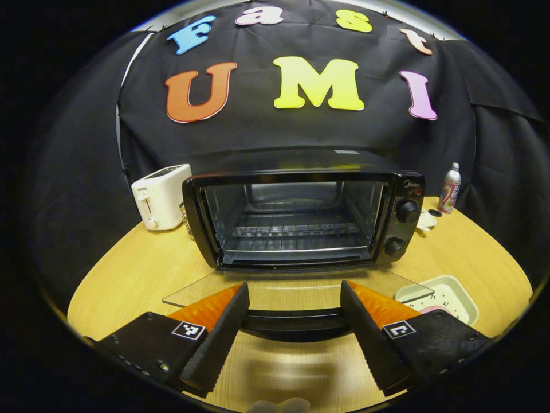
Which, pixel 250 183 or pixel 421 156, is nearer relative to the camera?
pixel 250 183

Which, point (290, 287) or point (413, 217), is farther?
point (290, 287)

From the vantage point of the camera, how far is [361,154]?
1.012 ft

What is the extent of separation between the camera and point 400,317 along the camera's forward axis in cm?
6.8

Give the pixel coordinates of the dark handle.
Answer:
[294, 322]

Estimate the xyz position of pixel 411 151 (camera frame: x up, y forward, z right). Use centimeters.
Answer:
(25.8, 54.9, 53.5)

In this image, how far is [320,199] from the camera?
0.403m

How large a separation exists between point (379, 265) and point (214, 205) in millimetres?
294

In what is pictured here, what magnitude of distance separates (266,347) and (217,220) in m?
0.216

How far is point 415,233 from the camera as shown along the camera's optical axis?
324 millimetres

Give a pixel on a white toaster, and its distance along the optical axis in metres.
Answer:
(160,195), 0.379 metres

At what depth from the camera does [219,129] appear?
1.878 feet

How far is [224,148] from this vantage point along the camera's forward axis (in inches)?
23.43

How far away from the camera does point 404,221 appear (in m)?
0.195

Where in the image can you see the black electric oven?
(299, 215)

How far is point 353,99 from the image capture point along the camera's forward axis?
0.509 m

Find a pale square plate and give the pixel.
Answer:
(446, 295)

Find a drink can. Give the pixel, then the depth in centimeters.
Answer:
(449,195), 35.0 centimeters

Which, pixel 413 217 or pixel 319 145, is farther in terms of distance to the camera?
pixel 319 145

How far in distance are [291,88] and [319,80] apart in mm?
112

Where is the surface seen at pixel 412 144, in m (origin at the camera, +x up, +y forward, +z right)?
(0.291, 0.536, 0.534)

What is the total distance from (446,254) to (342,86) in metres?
0.674
